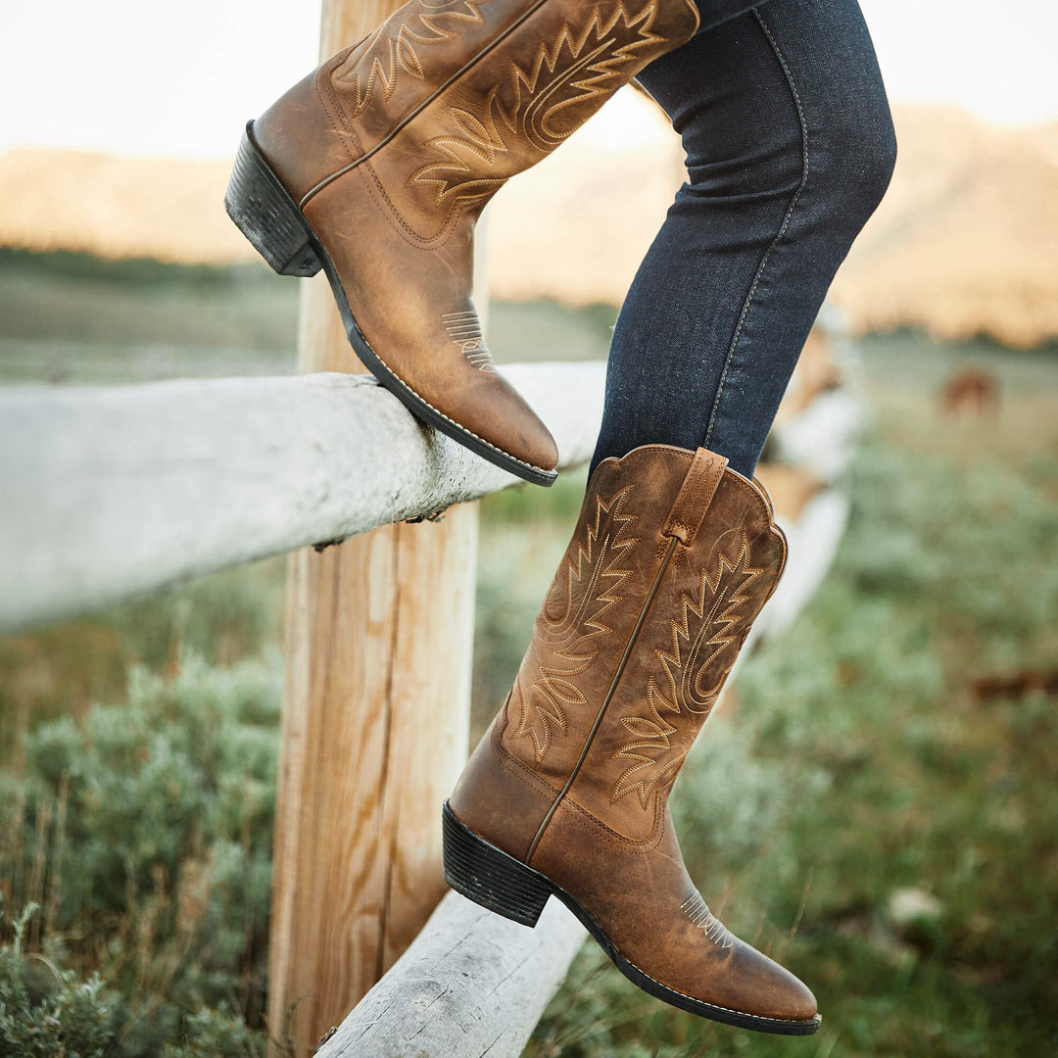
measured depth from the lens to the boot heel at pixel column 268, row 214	82.4 cm
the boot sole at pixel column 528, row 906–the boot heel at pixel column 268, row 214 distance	49.3 cm
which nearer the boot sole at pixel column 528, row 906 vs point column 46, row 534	Point column 46, row 534
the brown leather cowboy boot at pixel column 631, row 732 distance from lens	84.4 cm
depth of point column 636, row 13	73.2 cm
